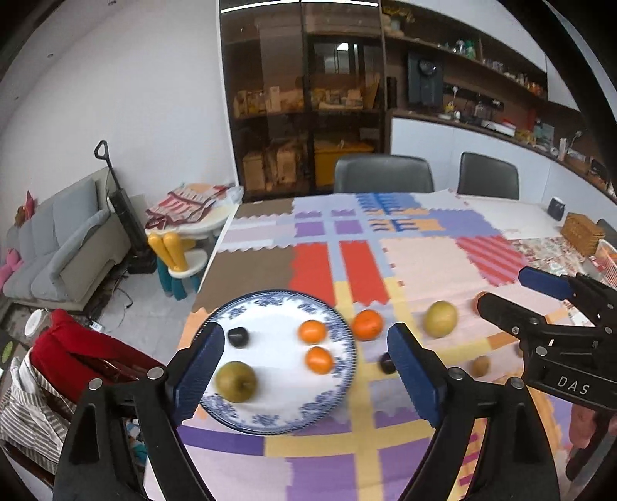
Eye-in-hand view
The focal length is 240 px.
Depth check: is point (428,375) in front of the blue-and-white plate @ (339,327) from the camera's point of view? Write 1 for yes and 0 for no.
1
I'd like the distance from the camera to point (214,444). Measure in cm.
Close to 19.0 cm.
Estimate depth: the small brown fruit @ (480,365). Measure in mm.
It's roughly 217 mm from the lens.
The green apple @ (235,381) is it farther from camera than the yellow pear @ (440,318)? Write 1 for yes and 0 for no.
0
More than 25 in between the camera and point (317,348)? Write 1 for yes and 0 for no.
0
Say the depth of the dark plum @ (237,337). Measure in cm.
Maybe 28.5 cm.
